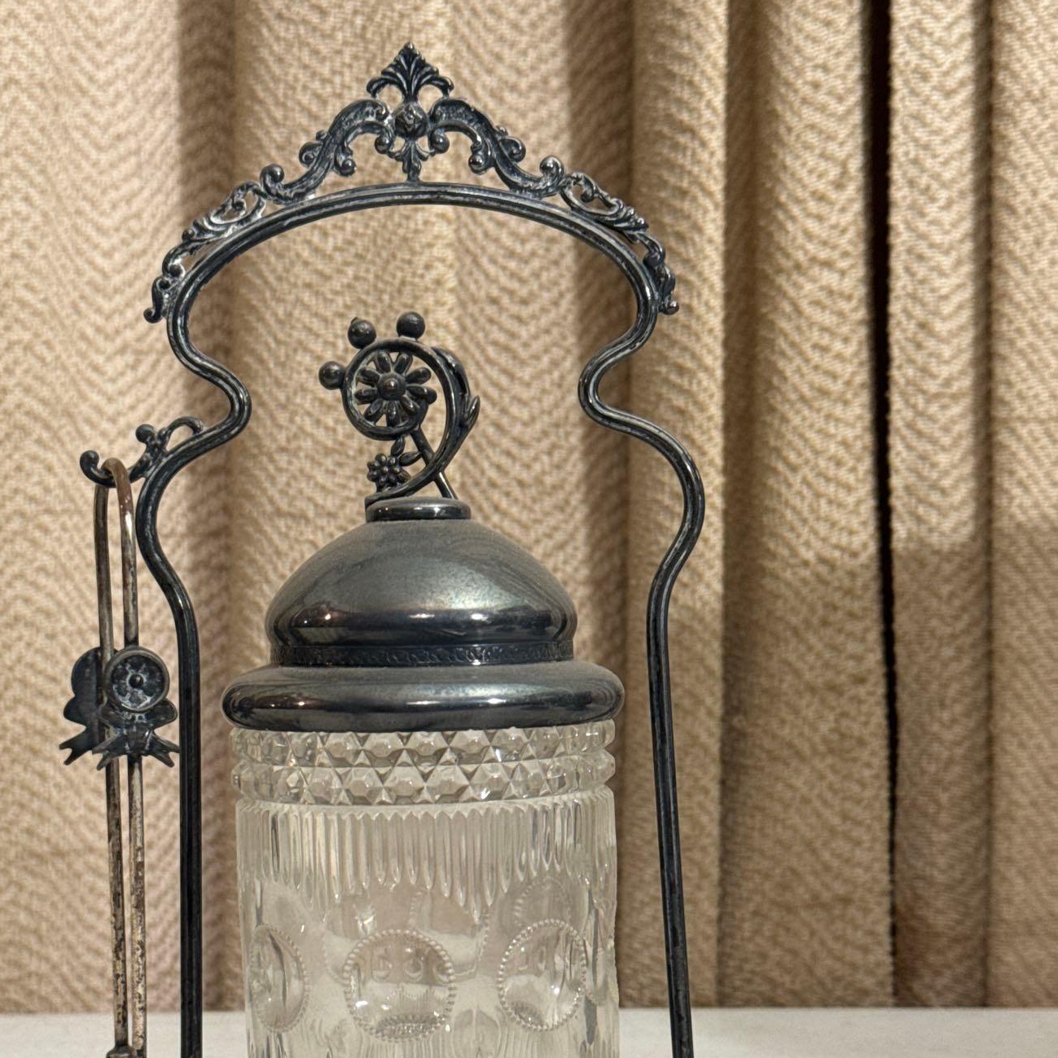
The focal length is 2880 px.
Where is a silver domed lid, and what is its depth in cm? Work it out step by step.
Position in the image: (418, 586)
Edge pixels: (369, 322), (434, 726)
Span in the image = sqrt((434 - 369)**2 + (726 - 322)**2) = 409 px
Real span ~ 8.6 cm
Depth = focal length * real span / span in the image = 2880 * 8.6 / 409 = 60.6 cm
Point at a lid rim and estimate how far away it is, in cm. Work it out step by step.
Position in the image: (421, 696)
Edge pixels: (222, 700), (623, 693)
Span in the image = sqrt((623 - 222)**2 + (700 - 693)**2) = 401 px
Real span ~ 8.3 cm
Depth = focal length * real span / span in the image = 2880 * 8.3 / 401 = 59.6 cm
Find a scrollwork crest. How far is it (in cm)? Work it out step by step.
Position in the image: (410, 151)
Edge pixels: (190, 224), (634, 209)
Span in the image = sqrt((634 - 190)**2 + (224 - 209)**2) = 444 px
Real span ~ 9.5 cm
Depth = focal length * real span / span in the image = 2880 * 9.5 / 444 = 61.6 cm
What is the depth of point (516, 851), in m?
0.615
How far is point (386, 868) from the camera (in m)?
0.608
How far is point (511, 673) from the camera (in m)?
0.601
